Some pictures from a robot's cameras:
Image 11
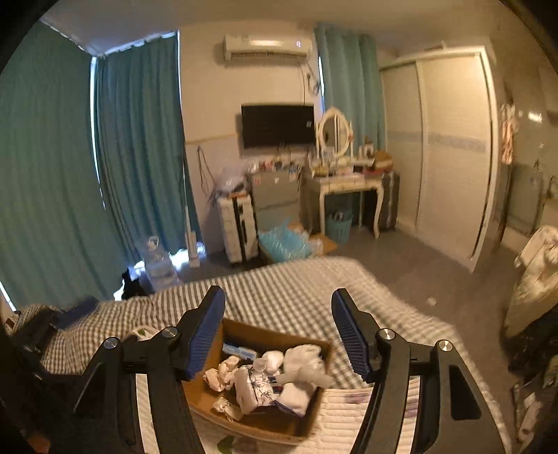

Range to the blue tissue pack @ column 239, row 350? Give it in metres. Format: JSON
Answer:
{"estimate_m": 0.38}
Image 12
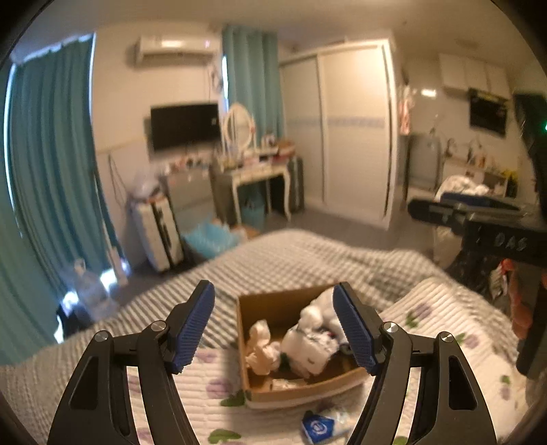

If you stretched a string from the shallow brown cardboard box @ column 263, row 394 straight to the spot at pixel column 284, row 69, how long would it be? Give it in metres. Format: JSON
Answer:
{"estimate_m": 3.08}
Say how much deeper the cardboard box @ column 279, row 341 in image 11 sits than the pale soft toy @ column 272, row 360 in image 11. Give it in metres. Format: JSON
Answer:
{"estimate_m": 0.05}
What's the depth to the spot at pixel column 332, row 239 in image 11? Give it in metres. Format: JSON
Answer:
{"estimate_m": 2.10}
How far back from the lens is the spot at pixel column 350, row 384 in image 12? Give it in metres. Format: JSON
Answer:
{"estimate_m": 0.25}
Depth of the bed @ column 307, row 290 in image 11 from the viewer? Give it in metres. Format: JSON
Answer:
{"estimate_m": 0.58}
